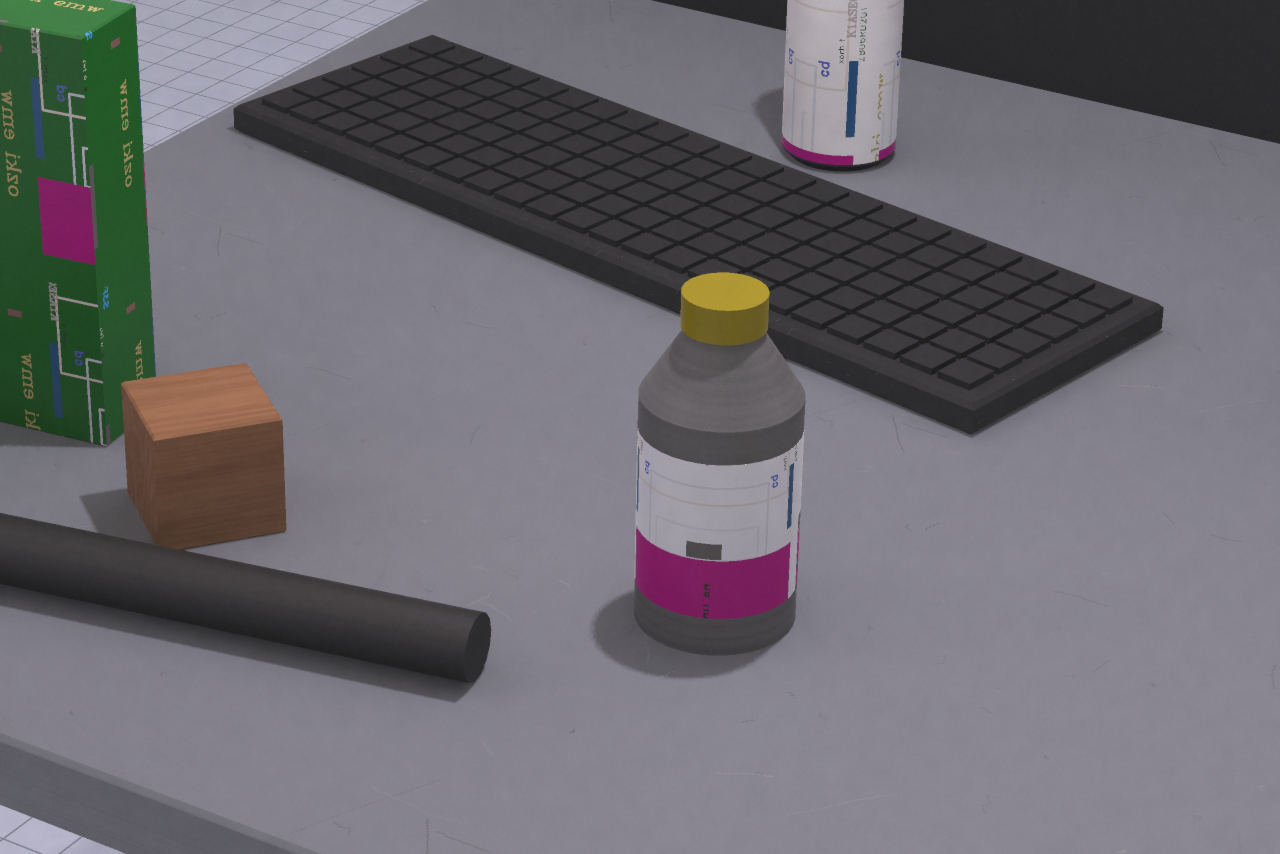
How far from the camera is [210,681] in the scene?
1160 millimetres

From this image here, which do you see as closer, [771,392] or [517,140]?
[771,392]

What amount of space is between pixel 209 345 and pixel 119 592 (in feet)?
0.727

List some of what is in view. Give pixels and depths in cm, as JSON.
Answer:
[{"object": "bottle", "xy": [719, 477], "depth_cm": 114.7}]

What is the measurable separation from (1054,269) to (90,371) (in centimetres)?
41.0

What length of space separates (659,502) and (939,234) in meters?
0.336

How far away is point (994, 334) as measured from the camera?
4.495 ft

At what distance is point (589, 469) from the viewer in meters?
1.299

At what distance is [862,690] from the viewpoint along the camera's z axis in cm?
116.2

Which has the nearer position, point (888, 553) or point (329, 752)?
point (329, 752)

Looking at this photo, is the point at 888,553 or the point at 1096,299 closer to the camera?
the point at 888,553

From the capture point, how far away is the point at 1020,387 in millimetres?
1342

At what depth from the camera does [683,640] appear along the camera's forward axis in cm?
118.0

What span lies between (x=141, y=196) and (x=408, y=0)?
8.347ft

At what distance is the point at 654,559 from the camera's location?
1.174m

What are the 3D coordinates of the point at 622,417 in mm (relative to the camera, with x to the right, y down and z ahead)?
(-7, -4, 1337)

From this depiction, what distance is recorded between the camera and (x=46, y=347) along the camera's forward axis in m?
1.297

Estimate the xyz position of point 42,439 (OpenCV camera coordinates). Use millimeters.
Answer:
(-232, 5, 1312)
